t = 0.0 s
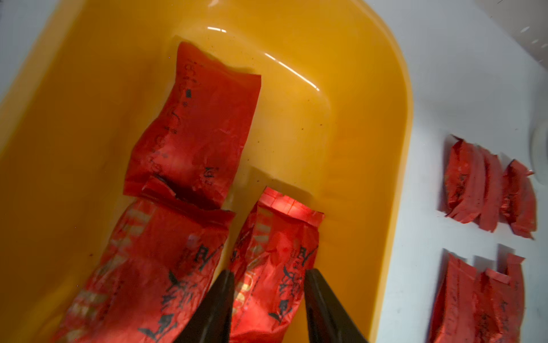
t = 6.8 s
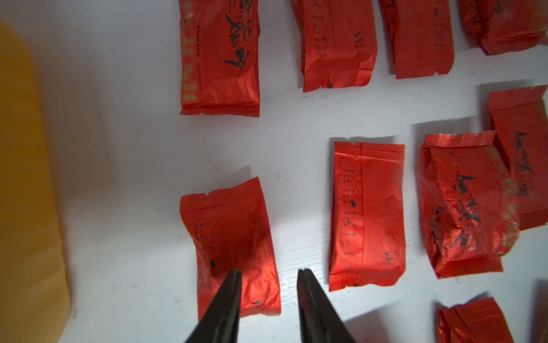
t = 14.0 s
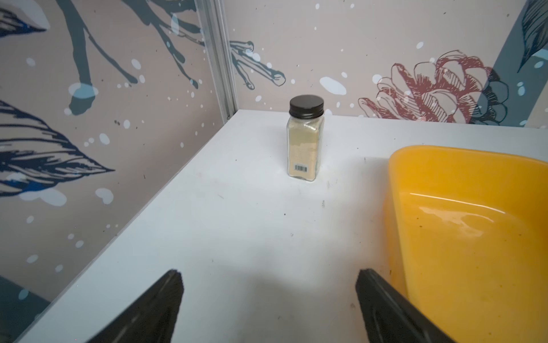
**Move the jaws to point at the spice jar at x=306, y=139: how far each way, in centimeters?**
Right by 4.4 cm and up by 0.8 cm.

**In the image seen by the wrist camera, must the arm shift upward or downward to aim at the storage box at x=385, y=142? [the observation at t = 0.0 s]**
Up.

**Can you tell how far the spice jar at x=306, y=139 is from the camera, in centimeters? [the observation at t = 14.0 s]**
24.3 cm.

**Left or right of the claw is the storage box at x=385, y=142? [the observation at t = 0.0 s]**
Right.

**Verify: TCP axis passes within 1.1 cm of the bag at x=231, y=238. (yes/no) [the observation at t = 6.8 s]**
No.

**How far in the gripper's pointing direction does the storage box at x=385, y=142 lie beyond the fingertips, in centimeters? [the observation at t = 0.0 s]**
5.8 cm.

